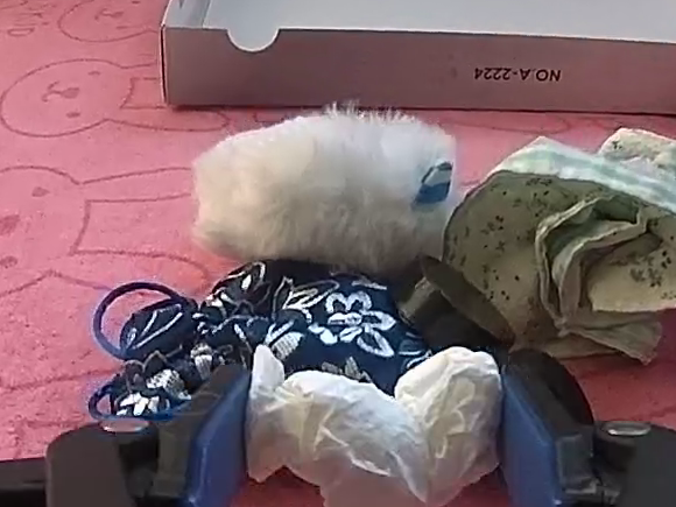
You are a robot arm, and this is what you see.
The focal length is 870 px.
Judging by the image, which way, down or up, should the white fluffy toy at (319, 185) go to reach the crumpled white tissue at (372, 419)?
Answer:
down
Vertically in the image, from the open grey box at (448, 69) to the white fluffy toy at (319, 185): up or down?
Answer:
down
In the frame, is the green patterned cloth at (588, 244) to the right or to the left of the white fluffy toy at (319, 185)?
Answer:
right
For moving the navy floral pouch at (284, 319) to the open grey box at (448, 69), state the direction in the image: up or down.
Answer:
up
Pretend the robot grabs the open grey box at (448, 69) and brings it to the white fluffy toy at (319, 185). Does the gripper carry it left or right in the frame?
Answer:
left
